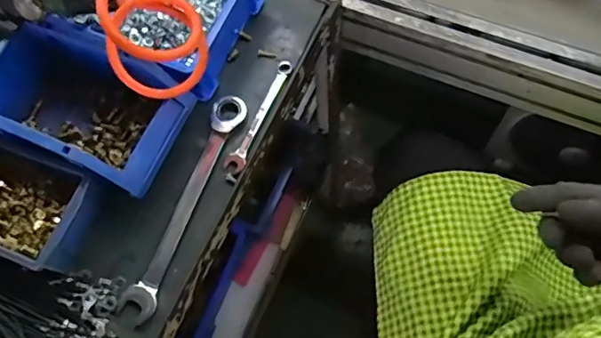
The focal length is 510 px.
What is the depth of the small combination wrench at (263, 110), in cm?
51.4
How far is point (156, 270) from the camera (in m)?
0.48
